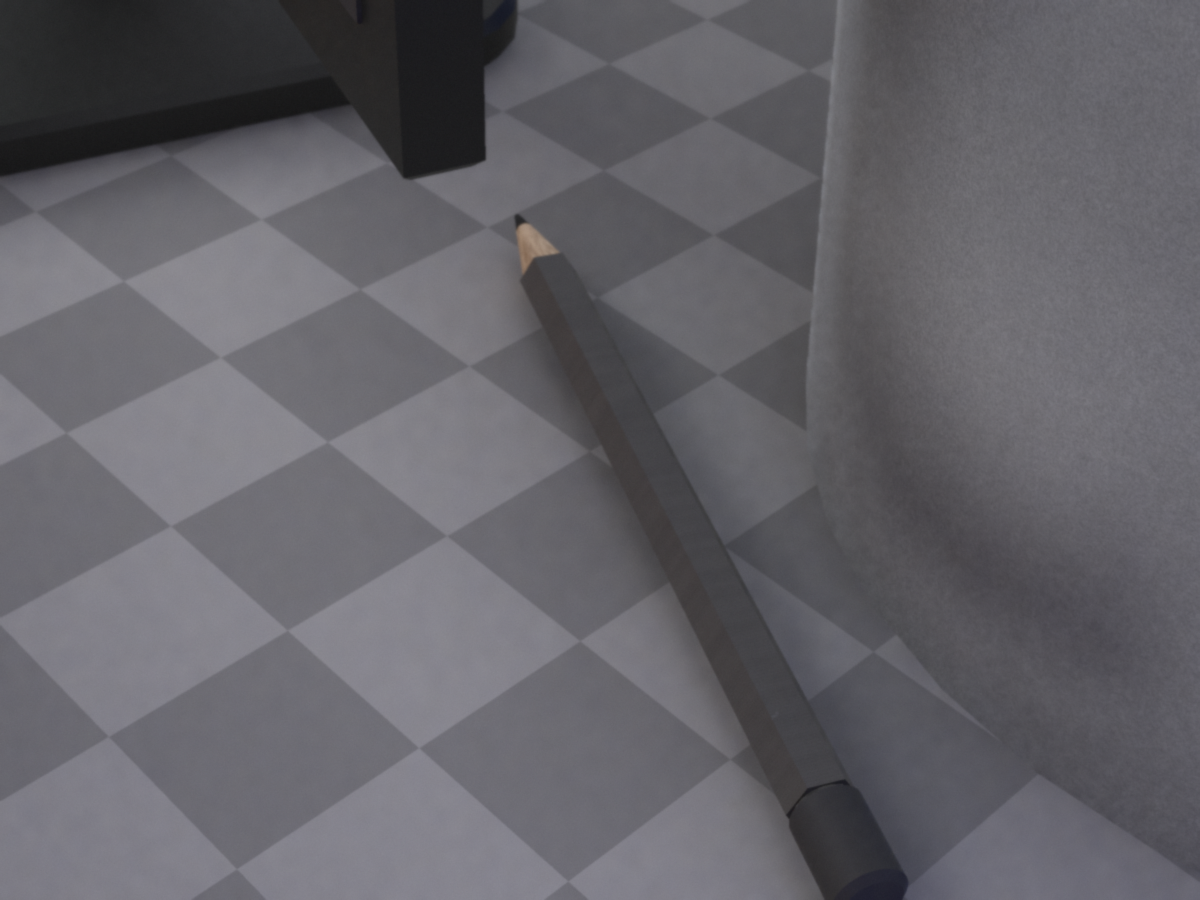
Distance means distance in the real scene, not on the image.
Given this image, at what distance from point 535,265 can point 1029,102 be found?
0.409ft

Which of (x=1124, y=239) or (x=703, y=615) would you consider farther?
(x=703, y=615)

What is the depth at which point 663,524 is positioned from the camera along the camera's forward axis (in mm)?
261

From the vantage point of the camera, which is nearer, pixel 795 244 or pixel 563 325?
pixel 563 325

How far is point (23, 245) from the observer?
32.2cm

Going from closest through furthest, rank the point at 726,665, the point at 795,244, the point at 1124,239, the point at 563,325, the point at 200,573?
1. the point at 1124,239
2. the point at 726,665
3. the point at 200,573
4. the point at 563,325
5. the point at 795,244

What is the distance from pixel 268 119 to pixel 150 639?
13.2 cm

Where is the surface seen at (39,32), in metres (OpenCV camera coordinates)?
(-0.105, -0.079, 0.358)

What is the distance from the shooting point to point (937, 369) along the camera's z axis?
226 mm

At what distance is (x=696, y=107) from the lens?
1.188 feet

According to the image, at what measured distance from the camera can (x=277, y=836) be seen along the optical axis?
229mm

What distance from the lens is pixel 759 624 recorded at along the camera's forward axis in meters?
0.24

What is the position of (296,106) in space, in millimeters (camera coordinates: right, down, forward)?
(-56, -64, 353)

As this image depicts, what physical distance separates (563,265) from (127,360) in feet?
0.23

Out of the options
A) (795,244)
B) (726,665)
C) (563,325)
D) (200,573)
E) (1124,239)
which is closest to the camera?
(1124,239)

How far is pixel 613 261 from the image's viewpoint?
322mm

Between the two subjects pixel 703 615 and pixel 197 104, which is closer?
pixel 703 615

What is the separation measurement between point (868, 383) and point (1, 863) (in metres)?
0.12

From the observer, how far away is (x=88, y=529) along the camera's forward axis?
26.9cm

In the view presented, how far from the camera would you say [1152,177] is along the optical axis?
18.4 cm

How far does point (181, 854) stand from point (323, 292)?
0.12m

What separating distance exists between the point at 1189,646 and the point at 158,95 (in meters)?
0.21

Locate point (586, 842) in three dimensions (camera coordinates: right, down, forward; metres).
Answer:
(-0.002, 0.047, 0.229)
